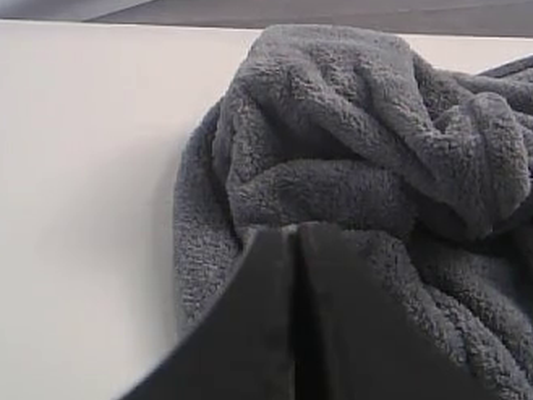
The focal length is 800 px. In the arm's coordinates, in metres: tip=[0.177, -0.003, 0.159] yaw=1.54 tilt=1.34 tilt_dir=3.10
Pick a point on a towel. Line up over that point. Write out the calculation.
Towel: at (452, 175)
Where the gripper would land: below the picture
Error right in the picture ≈ 0.074 m
Error up in the picture ≈ 0.193 m
Picture right, in the arm's axes = (cos(yaw), sin(yaw)) = (cos(1.54), sin(1.54)) = (0.031, 1.000)
Picture up, in the arm's axes = (-sin(yaw), cos(yaw)) = (-1.000, 0.031)
Move = error right × picture right + error up × picture up = 0.074 × (0.031, 1.000) + 0.193 × (-1.000, 0.031) = (-0.191, 0.080) m
Goal = tip + move = (0.177, -0.003) + (-0.191, 0.080) = (-0.014, 0.077) m
Distance to move = √((-0.191)² + 0.080²) = 0.207 m
Already lined up (within 0.02 m)? 0.207 ≥ 0.02, so no
